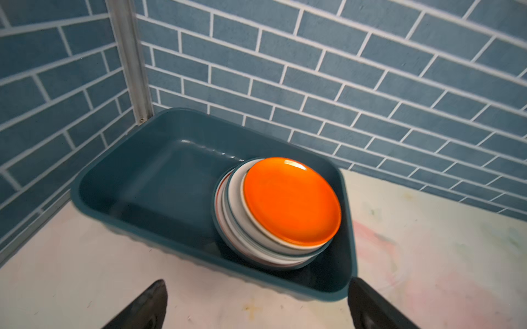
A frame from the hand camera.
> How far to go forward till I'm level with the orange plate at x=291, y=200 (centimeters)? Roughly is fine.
19 cm
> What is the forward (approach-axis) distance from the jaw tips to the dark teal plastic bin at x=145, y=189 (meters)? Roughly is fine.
0.21 m
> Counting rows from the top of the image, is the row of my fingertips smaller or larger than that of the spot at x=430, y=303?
Smaller
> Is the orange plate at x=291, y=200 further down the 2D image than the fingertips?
No
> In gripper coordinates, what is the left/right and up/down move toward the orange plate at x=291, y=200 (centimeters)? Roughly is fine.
Right by 6 cm / down by 7 cm
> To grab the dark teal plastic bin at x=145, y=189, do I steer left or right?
Left
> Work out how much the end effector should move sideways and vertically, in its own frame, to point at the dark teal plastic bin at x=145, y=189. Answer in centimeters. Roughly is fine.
Left by 18 cm / down by 6 cm
